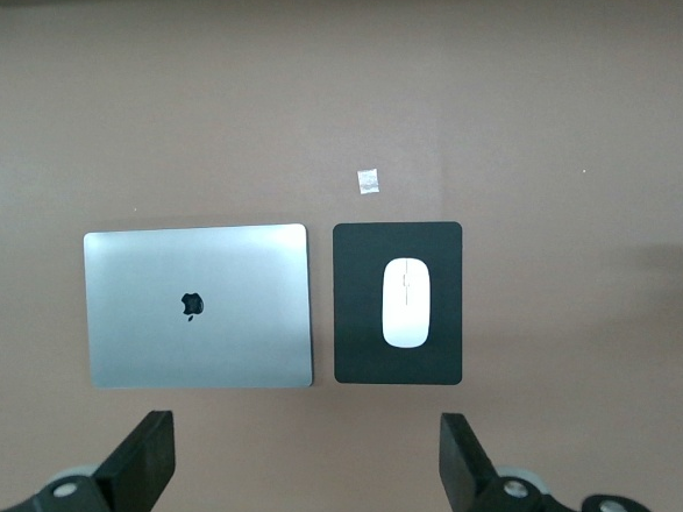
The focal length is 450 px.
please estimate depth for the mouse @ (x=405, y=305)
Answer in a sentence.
The mouse @ (x=405, y=305) lies at roughly 57.6 cm from the camera.
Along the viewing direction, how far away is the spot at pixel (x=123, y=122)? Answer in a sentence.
The spot at pixel (x=123, y=122) is at a depth of 59.6 cm.
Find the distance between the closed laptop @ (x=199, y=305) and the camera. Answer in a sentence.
The estimated depth of the closed laptop @ (x=199, y=305) from the camera is 59.0 cm.
